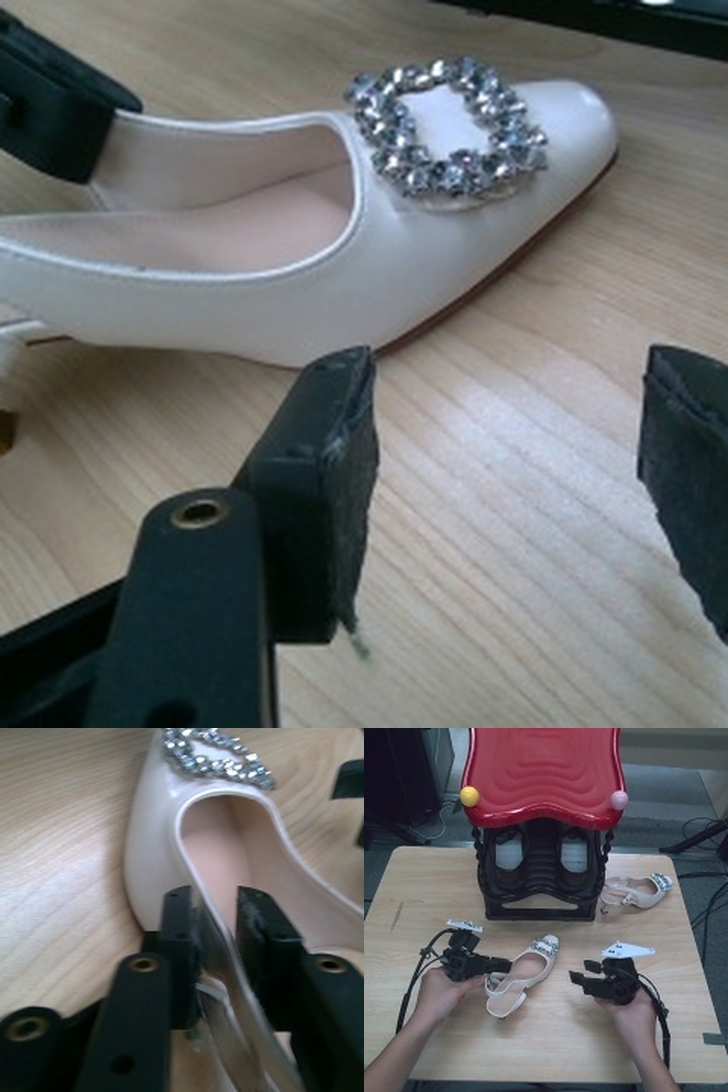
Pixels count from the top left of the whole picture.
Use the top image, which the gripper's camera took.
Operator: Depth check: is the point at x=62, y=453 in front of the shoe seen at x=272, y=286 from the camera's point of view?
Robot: No.
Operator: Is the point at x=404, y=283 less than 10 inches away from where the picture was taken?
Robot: Yes.
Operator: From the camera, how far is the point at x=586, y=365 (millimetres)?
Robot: Approximately 158 millimetres.
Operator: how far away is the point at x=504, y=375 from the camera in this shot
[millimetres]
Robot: Approximately 166 millimetres.
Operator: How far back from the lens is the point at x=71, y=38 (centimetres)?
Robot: Approximately 38 centimetres.
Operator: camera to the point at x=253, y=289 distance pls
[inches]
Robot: Approximately 6 inches.
